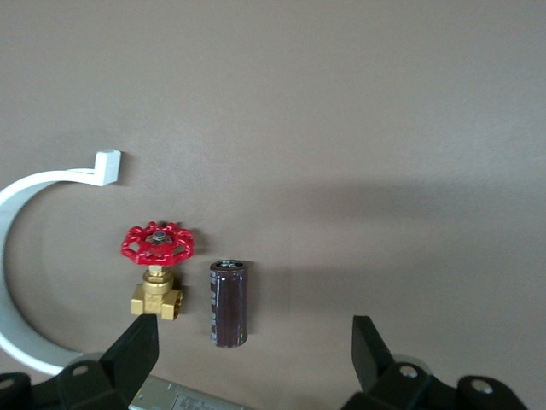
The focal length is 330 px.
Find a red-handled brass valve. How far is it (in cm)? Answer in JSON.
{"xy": [158, 247], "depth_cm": 23.1}
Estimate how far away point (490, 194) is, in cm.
26.7
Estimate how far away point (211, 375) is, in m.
0.284
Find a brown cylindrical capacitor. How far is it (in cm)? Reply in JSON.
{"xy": [228, 273], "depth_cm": 24.5}
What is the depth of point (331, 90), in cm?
26.1
